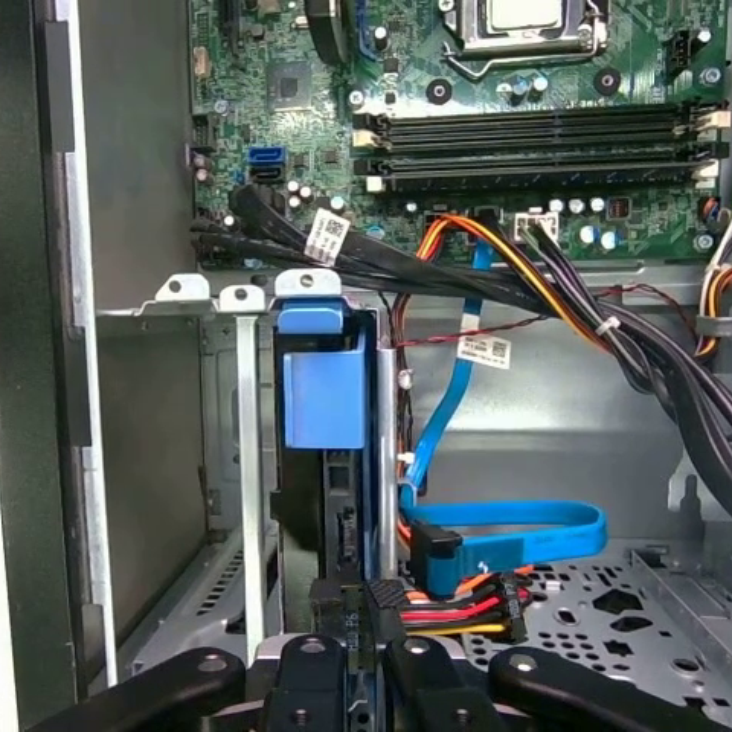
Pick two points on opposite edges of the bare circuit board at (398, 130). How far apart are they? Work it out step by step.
Physical size ≈ 23.7 cm
Edge pixels: (194, 130), (720, 130)
Size in pixels = 720 − 194 = 526 px
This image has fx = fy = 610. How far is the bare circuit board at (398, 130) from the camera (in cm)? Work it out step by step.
Depth = focal length × physical size ÷ size in pixels = 610 × 23.7 ÷ 526 = 27.5 cm
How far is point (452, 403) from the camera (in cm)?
25.2
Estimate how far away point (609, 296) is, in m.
0.288
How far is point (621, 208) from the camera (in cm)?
27.4
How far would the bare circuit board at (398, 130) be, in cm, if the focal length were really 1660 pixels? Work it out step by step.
Depth = focal length × physical size ÷ size in pixels = 1660 × 23.7 ÷ 526 = 74.8 cm
